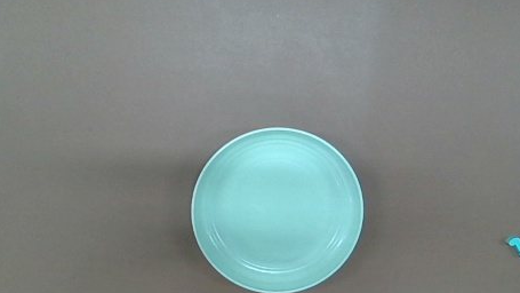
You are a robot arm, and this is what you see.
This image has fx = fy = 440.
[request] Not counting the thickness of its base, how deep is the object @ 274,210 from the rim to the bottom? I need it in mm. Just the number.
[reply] 19
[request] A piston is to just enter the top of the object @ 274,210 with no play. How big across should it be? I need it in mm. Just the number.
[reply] 185
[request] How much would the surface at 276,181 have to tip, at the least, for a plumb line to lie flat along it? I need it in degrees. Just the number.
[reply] 89
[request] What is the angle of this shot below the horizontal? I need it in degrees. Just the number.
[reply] 83
